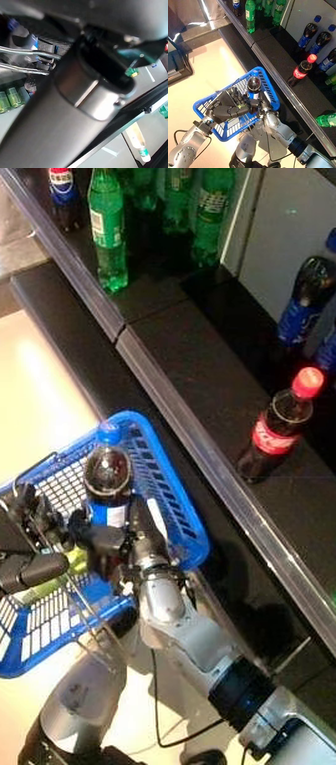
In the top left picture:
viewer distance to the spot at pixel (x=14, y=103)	52.2 centimeters
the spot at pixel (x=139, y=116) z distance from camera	47.7 centimeters
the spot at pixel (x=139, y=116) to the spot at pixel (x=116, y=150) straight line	32.6 centimeters
